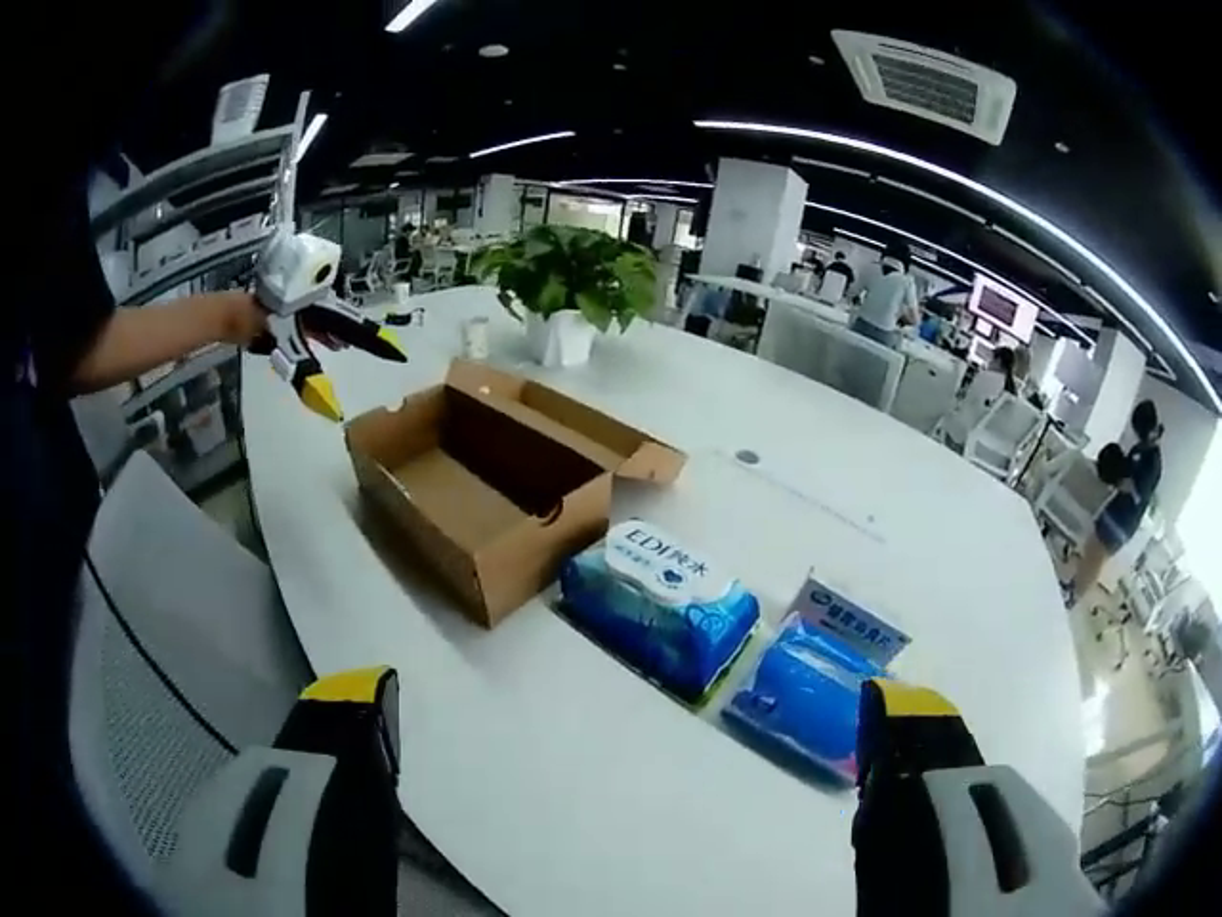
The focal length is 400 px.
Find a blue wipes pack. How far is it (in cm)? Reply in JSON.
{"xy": [638, 591], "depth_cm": 28.7}
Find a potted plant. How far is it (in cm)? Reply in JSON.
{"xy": [579, 281], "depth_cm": 67.7}
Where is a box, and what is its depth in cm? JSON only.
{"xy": [489, 467], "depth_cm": 46.8}
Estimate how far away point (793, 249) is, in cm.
470.9
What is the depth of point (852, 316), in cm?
230.1
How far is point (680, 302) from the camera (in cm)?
451.1
